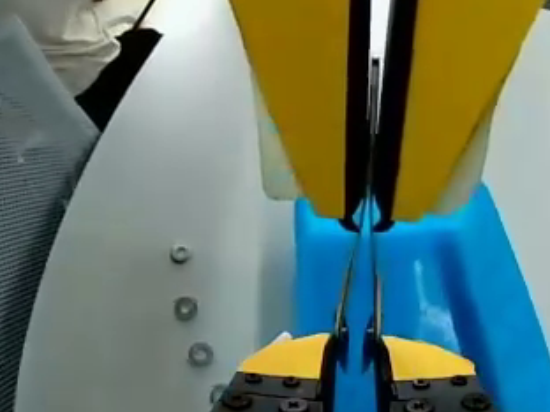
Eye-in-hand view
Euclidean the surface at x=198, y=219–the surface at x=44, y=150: 16.6 centimeters
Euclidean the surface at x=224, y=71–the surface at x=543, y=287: 37.8 centimeters
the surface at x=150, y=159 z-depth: 31.5 centimeters
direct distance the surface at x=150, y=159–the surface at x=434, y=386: 29.3 centimeters
